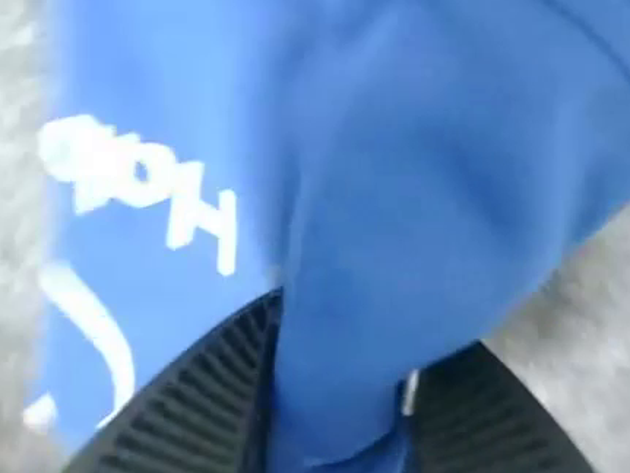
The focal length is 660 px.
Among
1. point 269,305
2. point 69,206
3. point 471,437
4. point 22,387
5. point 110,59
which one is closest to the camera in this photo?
point 471,437

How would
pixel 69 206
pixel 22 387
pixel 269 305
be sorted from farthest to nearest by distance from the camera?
pixel 22 387 > pixel 69 206 > pixel 269 305

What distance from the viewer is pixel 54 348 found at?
0.646 feet

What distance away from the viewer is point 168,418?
9.7cm

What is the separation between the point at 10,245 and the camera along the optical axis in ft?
0.621

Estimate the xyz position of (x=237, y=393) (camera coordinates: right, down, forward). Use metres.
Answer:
(-0.011, 0.023, 0.102)

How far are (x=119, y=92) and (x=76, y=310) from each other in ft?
0.205

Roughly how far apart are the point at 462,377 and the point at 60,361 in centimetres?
13.3

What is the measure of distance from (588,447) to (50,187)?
16.5cm

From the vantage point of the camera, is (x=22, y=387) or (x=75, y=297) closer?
(x=75, y=297)

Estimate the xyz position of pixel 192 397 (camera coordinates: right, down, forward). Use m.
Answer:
(-0.018, 0.023, 0.101)

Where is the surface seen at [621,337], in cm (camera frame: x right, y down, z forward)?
(8.2, 2.8, 17.2)

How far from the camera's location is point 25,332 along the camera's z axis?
201mm

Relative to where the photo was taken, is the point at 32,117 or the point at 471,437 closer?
the point at 471,437

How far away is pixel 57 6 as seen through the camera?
0.154 meters

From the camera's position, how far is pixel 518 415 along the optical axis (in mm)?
95

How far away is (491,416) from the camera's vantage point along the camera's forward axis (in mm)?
95

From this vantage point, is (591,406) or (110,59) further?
(591,406)

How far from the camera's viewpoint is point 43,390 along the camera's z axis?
0.208 m

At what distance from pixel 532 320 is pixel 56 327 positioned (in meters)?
0.131

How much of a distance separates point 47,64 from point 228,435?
4.31 inches

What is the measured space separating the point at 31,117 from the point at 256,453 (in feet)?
0.366

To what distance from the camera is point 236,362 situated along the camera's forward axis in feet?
0.357
